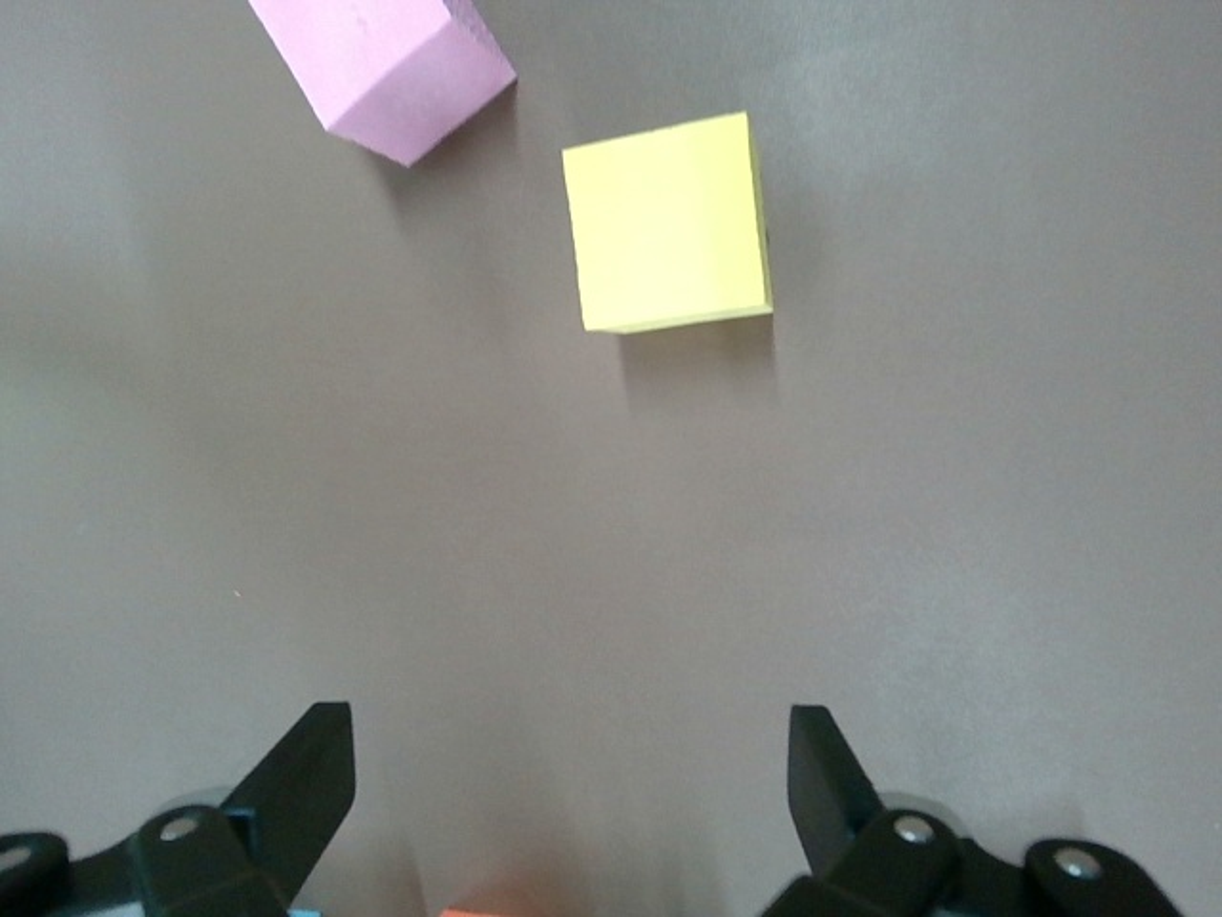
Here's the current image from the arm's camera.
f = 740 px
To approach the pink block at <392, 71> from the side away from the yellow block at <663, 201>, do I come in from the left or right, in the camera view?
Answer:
Left.
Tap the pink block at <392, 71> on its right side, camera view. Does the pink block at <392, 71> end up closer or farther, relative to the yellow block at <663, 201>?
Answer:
Farther.
